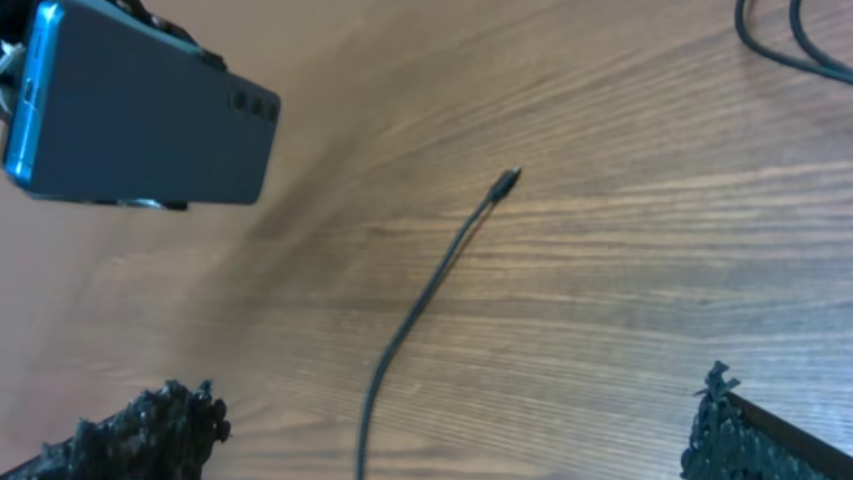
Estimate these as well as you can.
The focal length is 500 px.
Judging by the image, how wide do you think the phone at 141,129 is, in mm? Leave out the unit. 79
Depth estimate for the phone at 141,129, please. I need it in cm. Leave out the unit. 23.2
